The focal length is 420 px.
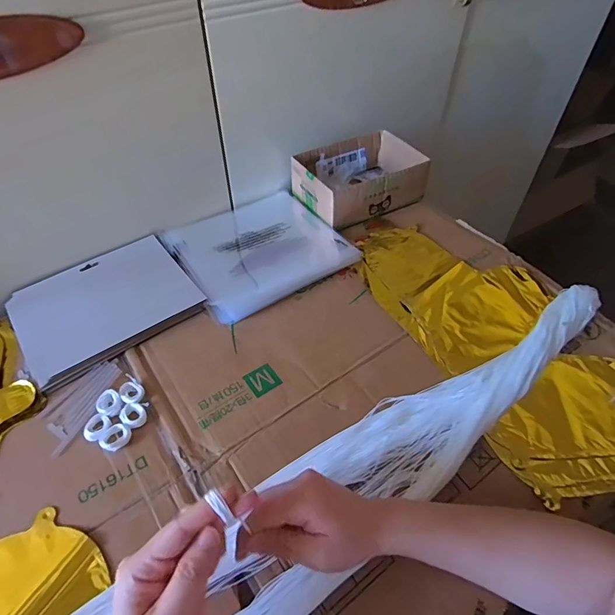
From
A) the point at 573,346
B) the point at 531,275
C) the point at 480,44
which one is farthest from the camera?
the point at 480,44

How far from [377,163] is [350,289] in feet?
1.026

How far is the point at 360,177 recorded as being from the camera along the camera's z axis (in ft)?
2.410

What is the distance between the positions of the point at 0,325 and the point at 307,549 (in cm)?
47.7

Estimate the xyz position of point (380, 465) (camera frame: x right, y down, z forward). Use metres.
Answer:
(0.070, 0.153, 0.408)

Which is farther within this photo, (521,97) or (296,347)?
(521,97)

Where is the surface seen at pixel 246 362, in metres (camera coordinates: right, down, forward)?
(-0.071, 0.064, 0.492)

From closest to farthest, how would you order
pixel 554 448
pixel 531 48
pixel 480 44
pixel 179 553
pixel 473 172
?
pixel 179 553 → pixel 554 448 → pixel 531 48 → pixel 480 44 → pixel 473 172

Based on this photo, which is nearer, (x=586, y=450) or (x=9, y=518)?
(x=9, y=518)

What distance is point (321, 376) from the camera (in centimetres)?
47.8

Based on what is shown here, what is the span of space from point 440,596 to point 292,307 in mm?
338

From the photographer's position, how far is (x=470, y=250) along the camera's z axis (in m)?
0.624

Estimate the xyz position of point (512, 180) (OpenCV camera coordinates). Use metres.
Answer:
(0.706, -0.440, 1.461)

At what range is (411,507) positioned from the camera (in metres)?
0.350

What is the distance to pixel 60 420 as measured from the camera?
1.448 feet

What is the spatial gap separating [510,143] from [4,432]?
4.911 feet

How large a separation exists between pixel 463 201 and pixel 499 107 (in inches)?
15.15

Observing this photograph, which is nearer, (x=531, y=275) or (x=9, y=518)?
(x=9, y=518)

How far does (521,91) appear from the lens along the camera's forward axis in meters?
1.224

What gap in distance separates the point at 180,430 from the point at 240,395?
7.0 cm

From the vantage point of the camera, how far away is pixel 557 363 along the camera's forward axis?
0.502 m

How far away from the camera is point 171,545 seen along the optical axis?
0.830 ft

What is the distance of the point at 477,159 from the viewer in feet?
4.900
